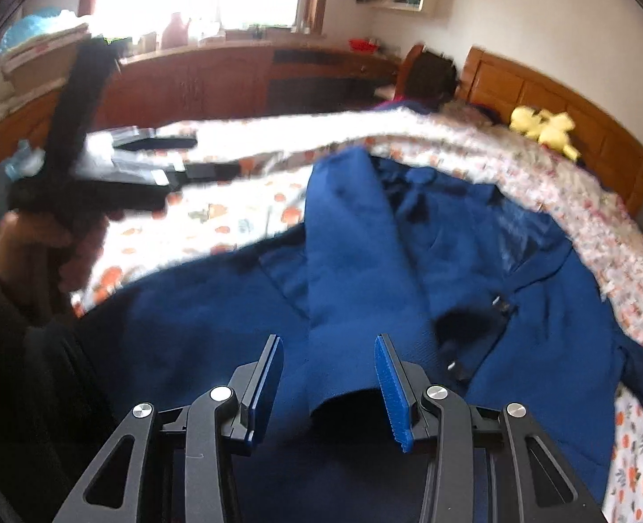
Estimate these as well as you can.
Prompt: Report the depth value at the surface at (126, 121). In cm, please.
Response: ~71.3 centimetres

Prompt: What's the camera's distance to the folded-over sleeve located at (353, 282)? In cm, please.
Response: ~20.2 centimetres

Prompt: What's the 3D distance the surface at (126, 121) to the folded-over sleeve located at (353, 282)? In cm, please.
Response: ~105.3 centimetres

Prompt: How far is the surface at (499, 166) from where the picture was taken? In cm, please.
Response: ~68.4 centimetres

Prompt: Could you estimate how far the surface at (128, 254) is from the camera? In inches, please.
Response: ~9.1 inches

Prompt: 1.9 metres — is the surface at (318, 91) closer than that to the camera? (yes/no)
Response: Yes

